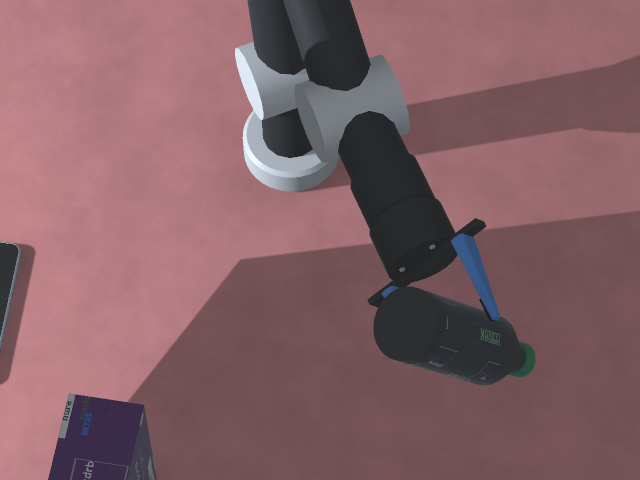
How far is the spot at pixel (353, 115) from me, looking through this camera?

237 cm.

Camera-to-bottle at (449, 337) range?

222 cm.

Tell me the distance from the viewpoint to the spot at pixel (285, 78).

257 cm.

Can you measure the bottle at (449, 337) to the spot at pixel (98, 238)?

58 cm.

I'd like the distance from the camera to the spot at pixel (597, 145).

274 cm.

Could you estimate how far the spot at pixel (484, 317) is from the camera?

227 cm.

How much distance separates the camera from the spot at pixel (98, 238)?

269 cm.

